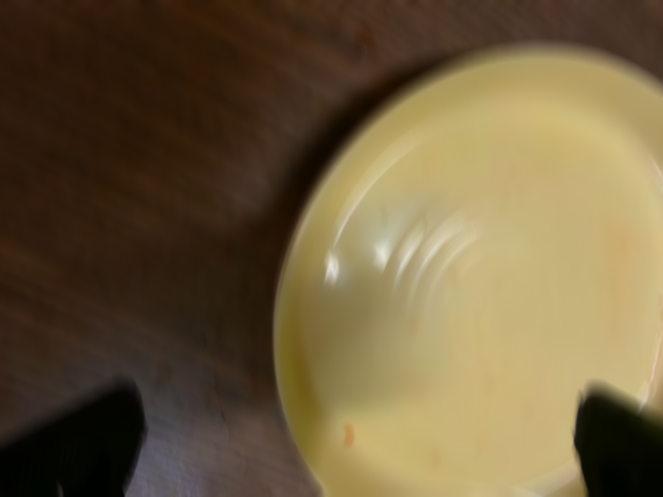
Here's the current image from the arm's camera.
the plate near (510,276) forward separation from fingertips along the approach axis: 8.1 cm
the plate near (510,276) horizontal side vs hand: right
